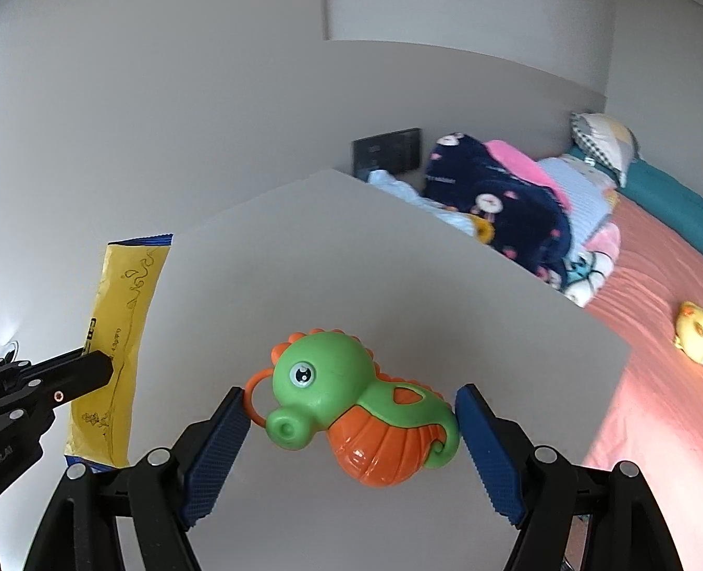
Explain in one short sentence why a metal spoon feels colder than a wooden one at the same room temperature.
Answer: Metal conducts heat away from your hand faster than wood does.
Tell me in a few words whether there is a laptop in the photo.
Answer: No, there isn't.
closer to camera: the table at x=351, y=270 or pixel x=386, y=405?
Answer: Pixel x=386, y=405.
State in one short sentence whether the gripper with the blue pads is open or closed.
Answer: The gripper is open, with its blue-padded fingers spread wide apart.
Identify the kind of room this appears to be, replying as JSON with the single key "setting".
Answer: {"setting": "bedroom"}
Which has more distance from the camera: pixel x=371, y=360 or pixel x=539, y=103?
Answer: Pixel x=539, y=103.
How far off is pixel x=383, y=108 from whoever took this picture?
Answer: Approximately 0.488 meters.
Does the camera see pixel x=601, y=245 from a shorter distance than pixel x=294, y=160?
Answer: No.
